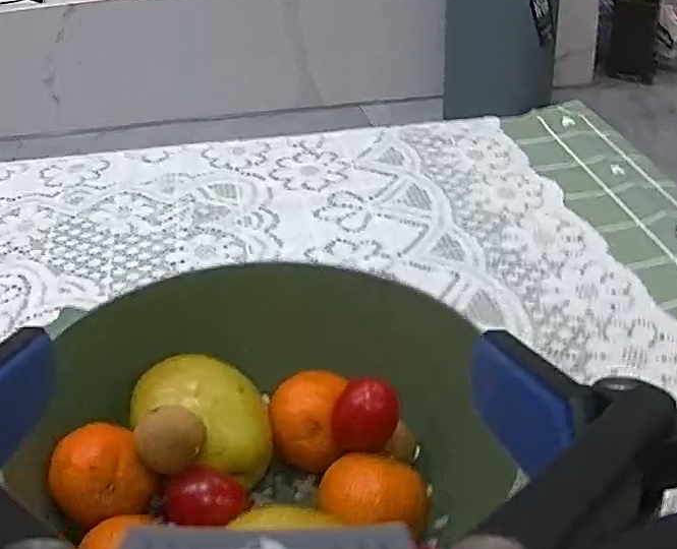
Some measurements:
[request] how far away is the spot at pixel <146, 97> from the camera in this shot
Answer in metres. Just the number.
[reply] 1.646
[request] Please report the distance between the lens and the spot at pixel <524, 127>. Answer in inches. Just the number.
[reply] 26.5
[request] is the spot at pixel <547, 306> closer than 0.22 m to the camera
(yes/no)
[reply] no
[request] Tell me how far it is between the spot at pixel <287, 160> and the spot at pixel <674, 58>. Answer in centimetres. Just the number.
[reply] 166.0
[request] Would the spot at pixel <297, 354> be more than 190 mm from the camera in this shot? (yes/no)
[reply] yes
